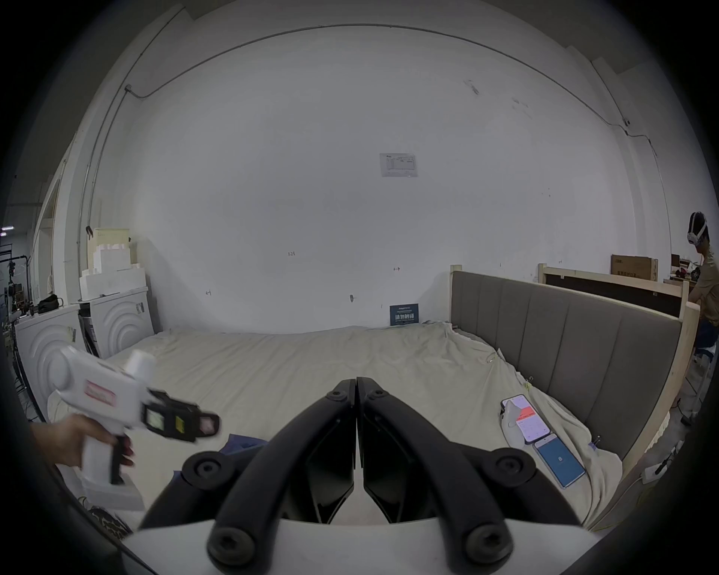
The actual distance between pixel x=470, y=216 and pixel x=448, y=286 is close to 47.8 centimeters.
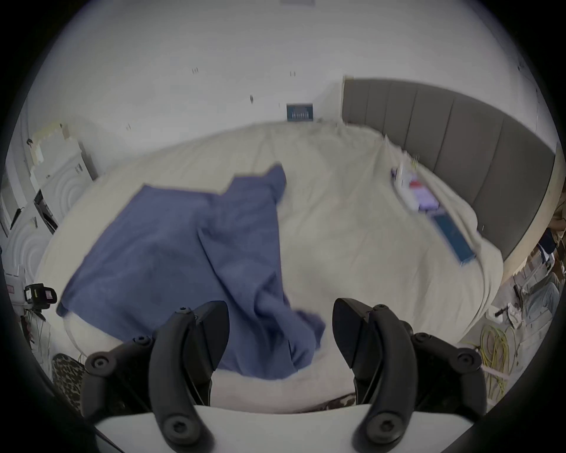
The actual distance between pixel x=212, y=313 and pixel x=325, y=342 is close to 15.6 centimeters.
